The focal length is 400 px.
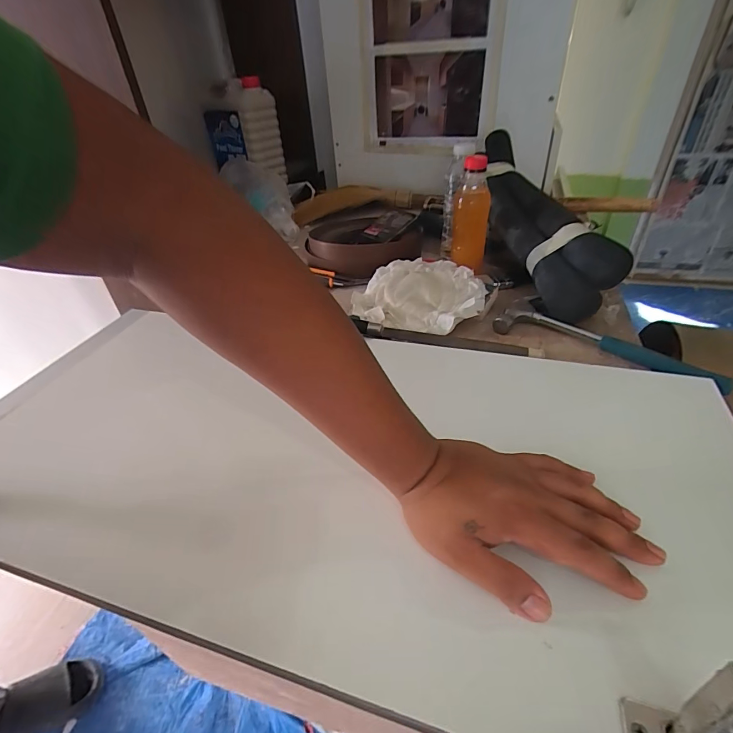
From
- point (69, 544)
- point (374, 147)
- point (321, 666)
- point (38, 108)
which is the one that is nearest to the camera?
point (38, 108)

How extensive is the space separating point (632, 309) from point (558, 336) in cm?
176.1

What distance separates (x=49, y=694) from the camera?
2.778 feet

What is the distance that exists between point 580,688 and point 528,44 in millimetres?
1047

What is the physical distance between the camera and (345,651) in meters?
0.244

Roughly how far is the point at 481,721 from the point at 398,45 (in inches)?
43.83

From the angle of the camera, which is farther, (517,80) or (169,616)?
(517,80)

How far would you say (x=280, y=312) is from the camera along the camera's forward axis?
0.231 m

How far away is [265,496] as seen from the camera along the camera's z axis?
338mm

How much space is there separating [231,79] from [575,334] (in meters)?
0.993

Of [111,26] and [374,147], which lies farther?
[374,147]

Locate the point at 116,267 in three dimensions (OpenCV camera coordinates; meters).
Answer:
(-0.127, -0.050, 0.203)

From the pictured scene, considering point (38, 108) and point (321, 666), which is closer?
point (38, 108)

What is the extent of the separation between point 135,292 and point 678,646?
987 mm

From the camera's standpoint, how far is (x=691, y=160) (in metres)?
1.741

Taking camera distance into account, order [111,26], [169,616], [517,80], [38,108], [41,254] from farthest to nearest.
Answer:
[517,80] > [111,26] > [169,616] > [41,254] > [38,108]

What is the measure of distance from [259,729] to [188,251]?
1.000 meters

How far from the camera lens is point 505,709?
0.215 m

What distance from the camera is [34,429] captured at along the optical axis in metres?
0.436

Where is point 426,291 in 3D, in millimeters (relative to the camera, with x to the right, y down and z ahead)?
(84, -106, 564)

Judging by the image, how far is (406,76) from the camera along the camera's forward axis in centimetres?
89.8

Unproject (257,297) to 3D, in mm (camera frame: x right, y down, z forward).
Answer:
(-63, -40, 230)

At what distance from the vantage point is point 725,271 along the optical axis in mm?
2012
